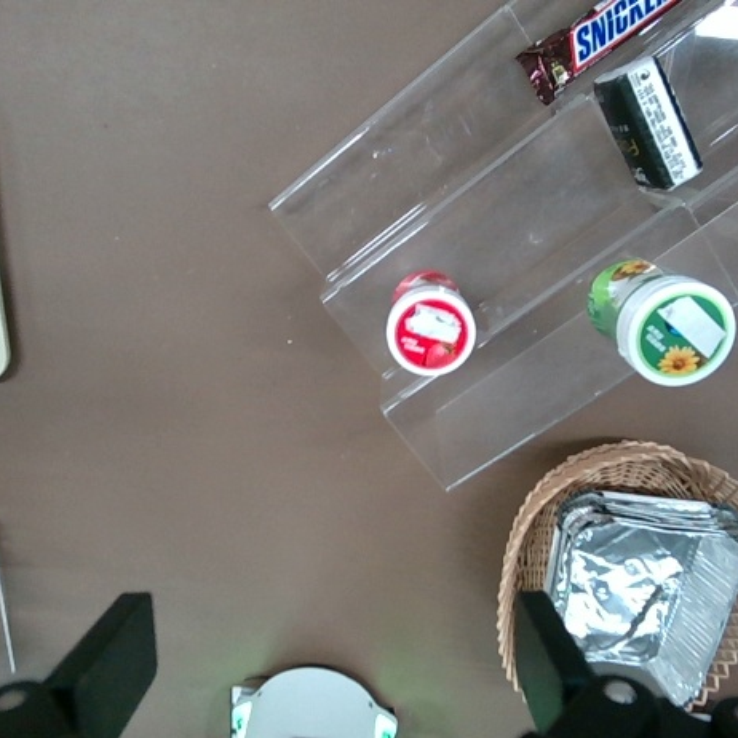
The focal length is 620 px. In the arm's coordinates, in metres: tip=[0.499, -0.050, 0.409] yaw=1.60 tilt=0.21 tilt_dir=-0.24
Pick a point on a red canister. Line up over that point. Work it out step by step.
Red canister: at (430, 323)
Where the gripper would land: (382, 344)
Gap right in the picture ≈ 0.029 m
Gap up in the picture ≈ 0.011 m
Picture right, in the arm's axes = (cos(yaw), sin(yaw)) = (cos(1.60), sin(1.60)) = (-0.029, 1.000)
Picture up, in the arm's axes = (-sin(yaw), cos(yaw)) = (-1.000, -0.029)
Move = gap right × picture right + gap up × picture up = 0.029 × (-0.029, 1.000) + 0.011 × (-1.000, -0.029) = (-0.012, 0.029) m
Goal = tip + move = (0.499, -0.050) + (-0.012, 0.029) = (0.487, -0.021) m
Distance to move = √((-0.012)² + 0.029²) = 0.031 m
Lined up before the move (within 0.02 m)? 0.031 ≥ 0.02, so no
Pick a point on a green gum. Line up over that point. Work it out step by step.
Green gum: at (660, 328)
Where the gripper would land: (382, 344)
Gap right in the picture ≈ 0.144 m
Gap up in the picture ≈ 0.023 m
Picture right, in the arm's axes = (cos(yaw), sin(yaw)) = (cos(1.60), sin(1.60)) = (-0.029, 1.000)
Picture up, in the arm's axes = (-sin(yaw), cos(yaw)) = (-1.000, -0.029)
Move = gap right × picture right + gap up × picture up = 0.144 × (-0.029, 1.000) + 0.023 × (-1.000, -0.029) = (-0.027, 0.143) m
Goal = tip + move = (0.499, -0.050) + (-0.027, 0.143) = (0.472, 0.093) m
Distance to move = √((-0.027)² + 0.143²) = 0.146 m
Lined up before the move (within 0.02 m)? 0.146 ≥ 0.02, so no
